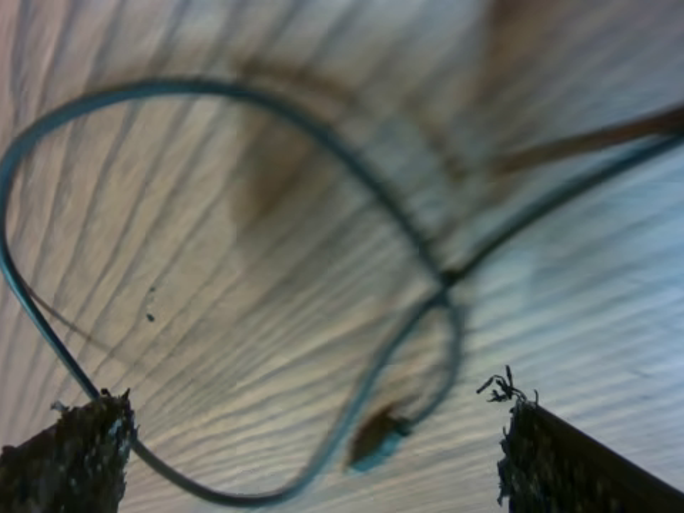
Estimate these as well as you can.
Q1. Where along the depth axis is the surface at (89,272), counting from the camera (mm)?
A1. 163 mm

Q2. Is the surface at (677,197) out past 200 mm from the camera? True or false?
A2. false

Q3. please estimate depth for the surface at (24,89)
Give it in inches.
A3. 4.7 in

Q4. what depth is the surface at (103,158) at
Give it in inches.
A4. 5.1 in

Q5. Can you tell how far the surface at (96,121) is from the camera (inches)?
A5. 4.8 in

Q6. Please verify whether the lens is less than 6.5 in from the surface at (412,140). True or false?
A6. true

